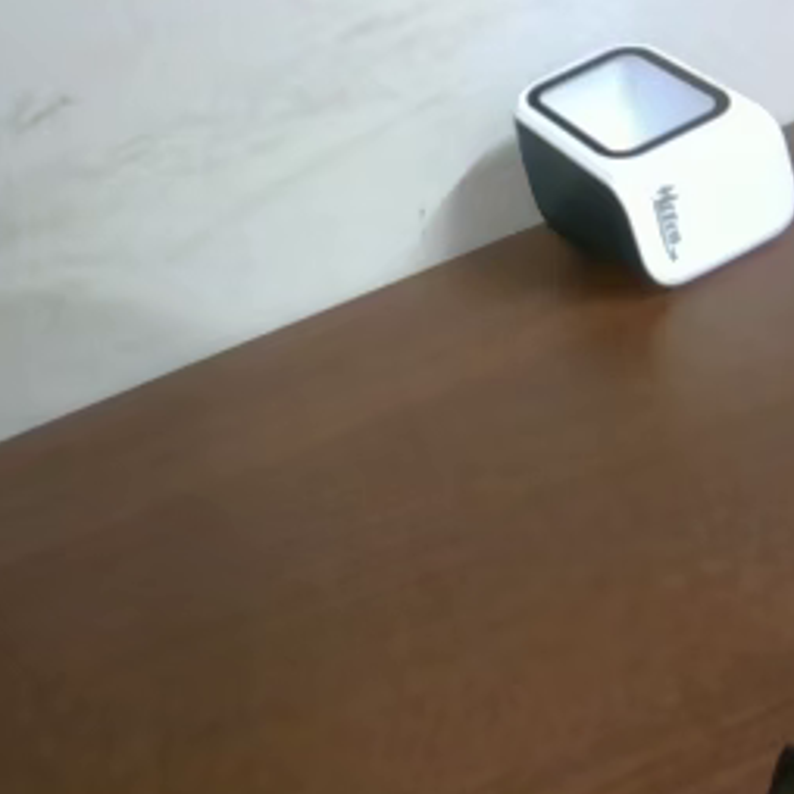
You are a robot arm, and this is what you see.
Does the white barcode scanner at [658, 167] come in narrower than 20 centimetres?
[1] Yes
[2] No
Answer: [1]
Tell me which way the white barcode scanner at [658, 167] should move sideways to be centred in the frame.
[1] right
[2] left
Answer: [2]
